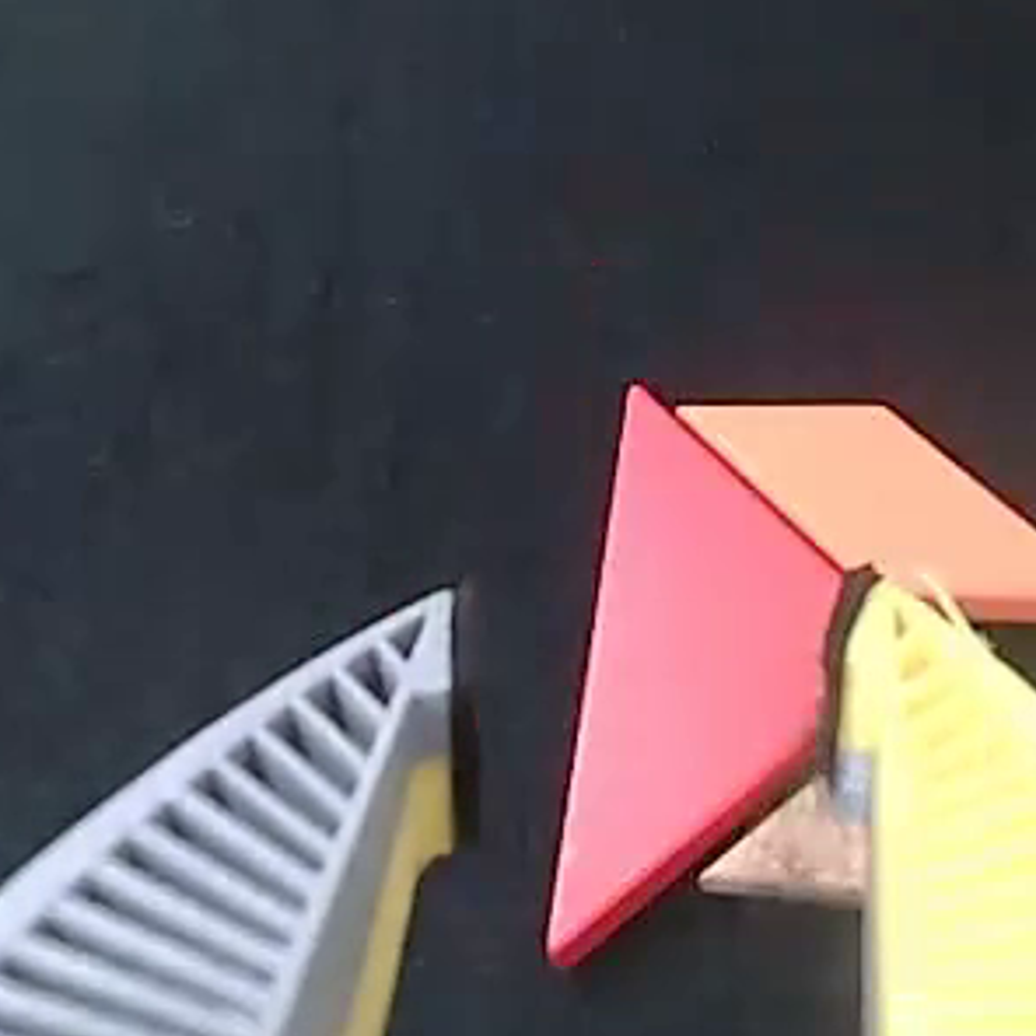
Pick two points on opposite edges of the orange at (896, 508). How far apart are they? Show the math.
True size ≈ 2.3 cm
Opposite edges: (850, 565), (941, 453)
Size in the image = √((941 - 850)² + (565 - 453)²) = 144 px
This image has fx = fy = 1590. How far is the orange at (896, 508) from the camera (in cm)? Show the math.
Distance from the camera = focal length · true size / size in the image = 1590 · 2.3 / 144 = 25.4 cm
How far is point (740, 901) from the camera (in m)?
0.22
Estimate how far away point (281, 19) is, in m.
0.34
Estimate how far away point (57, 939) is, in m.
0.09
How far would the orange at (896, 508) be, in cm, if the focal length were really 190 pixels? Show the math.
Distance from the camera = focal length · true size / size in the image = 190 · 2.3 / 144 = 3.0 cm
